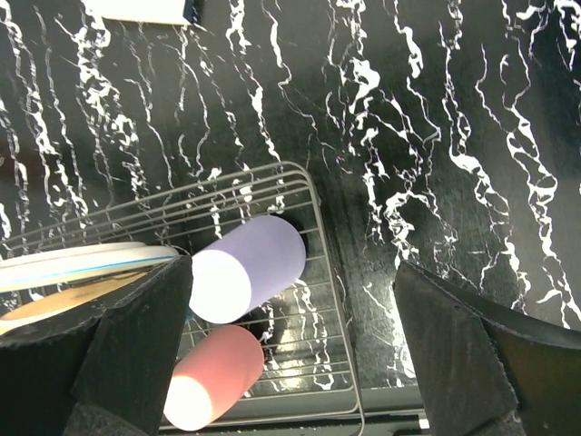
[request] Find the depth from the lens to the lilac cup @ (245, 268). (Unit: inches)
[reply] 10.7 inches
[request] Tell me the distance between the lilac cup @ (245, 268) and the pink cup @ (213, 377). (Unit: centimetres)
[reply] 12.9 centimetres
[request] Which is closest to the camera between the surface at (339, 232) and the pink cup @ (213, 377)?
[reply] the pink cup @ (213, 377)
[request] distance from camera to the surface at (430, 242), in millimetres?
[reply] 381 millimetres
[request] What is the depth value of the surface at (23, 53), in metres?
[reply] 0.492 metres
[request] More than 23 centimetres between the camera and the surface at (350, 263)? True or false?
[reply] true
